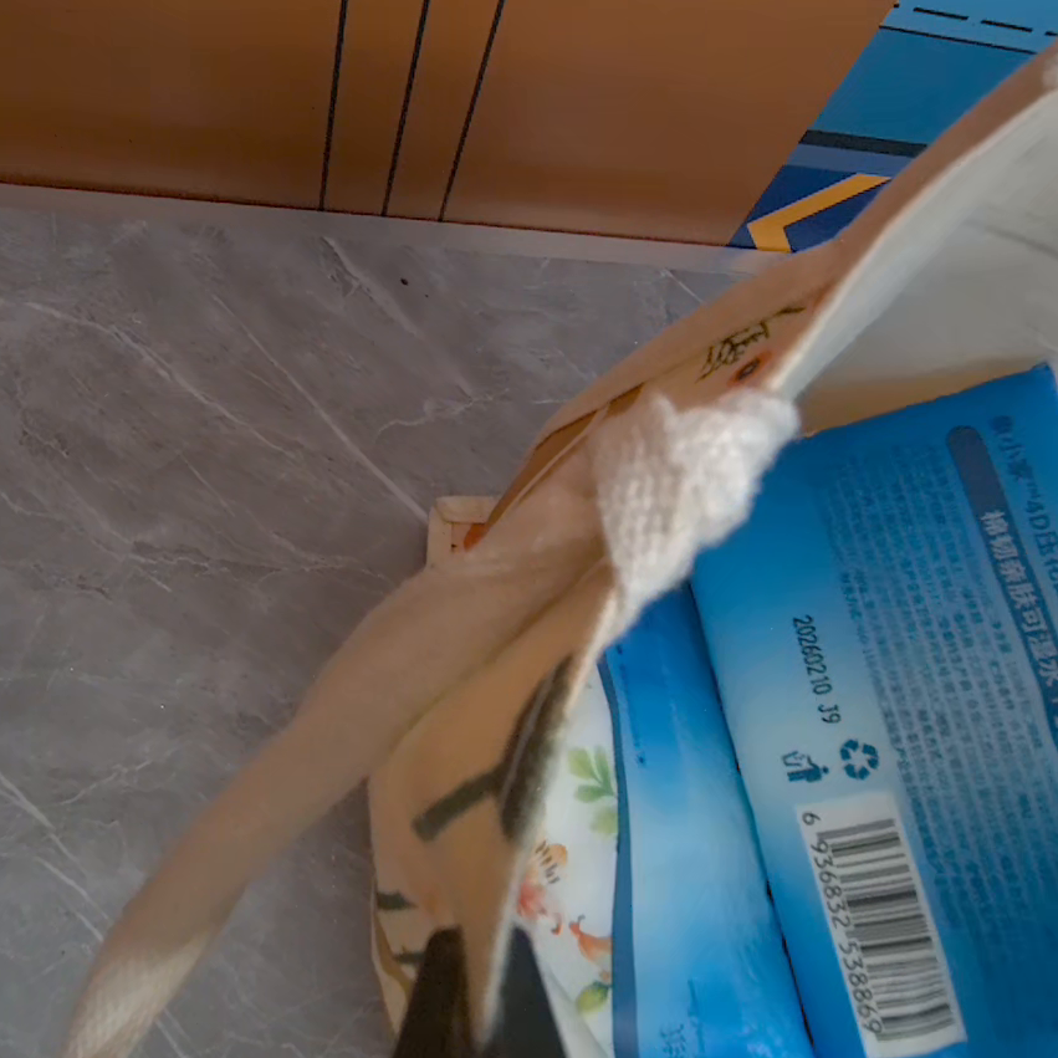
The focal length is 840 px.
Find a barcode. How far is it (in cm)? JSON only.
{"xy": [860, 859], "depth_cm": 19.0}
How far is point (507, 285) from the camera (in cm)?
48.1
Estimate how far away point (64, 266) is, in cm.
41.6
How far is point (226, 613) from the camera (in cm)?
36.5
